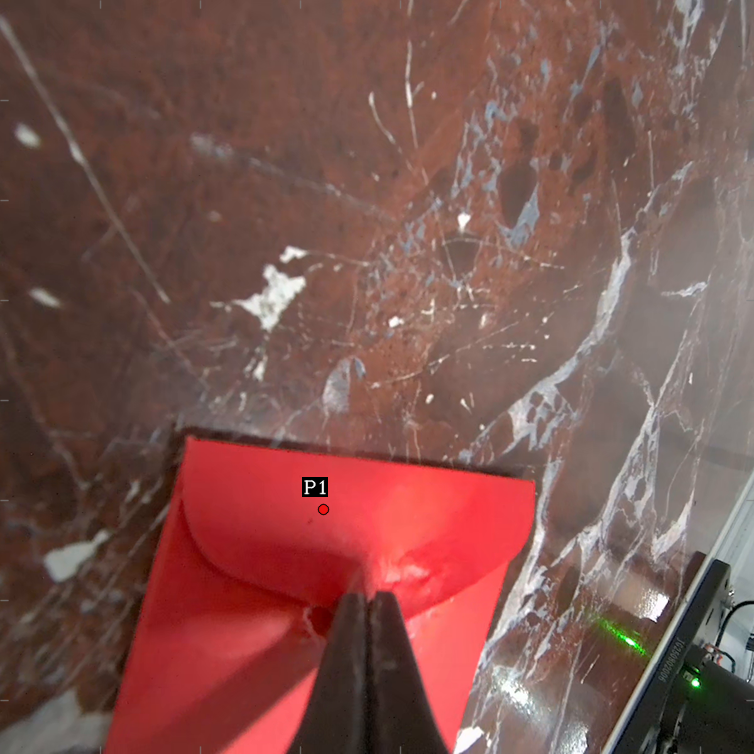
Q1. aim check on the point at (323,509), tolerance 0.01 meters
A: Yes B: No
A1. B

